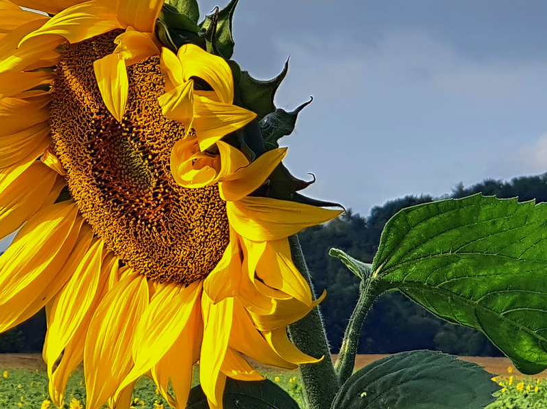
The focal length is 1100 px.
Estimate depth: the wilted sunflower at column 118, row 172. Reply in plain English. 0.530 m.
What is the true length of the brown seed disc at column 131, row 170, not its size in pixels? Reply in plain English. Best guess, 0.125 m.
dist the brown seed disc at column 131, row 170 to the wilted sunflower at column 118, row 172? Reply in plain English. roughly 0.009 m
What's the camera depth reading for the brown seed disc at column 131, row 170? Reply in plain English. Close to 0.524 m.
